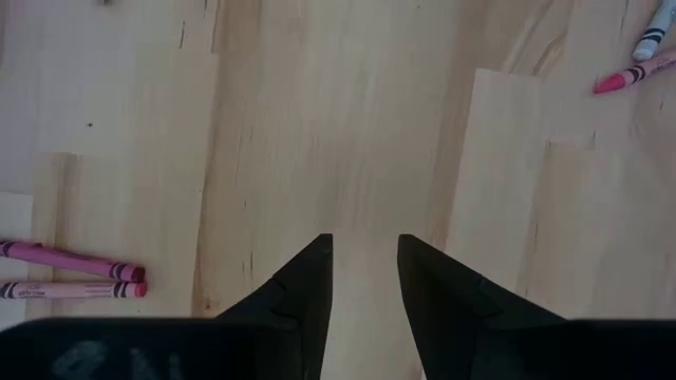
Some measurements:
Horizontal alignment with the magenta crayon at (29, 252) requires moving which way, left or right?

Left

Looking down from my wrist, is the red crayon at (649, 68) off to my left? Write 1 for yes and 0 for no.

0

Determine the axial distance between the fingertips and the magenta crayon at (29, 252).

6.7 cm

vertical gripper-frame offset to the red crayon at (649, 68)?

Up: 5.6 cm

Along the gripper's forward direction, how far do the fingertips have left to the red crayon at (649, 68)?

9.9 cm

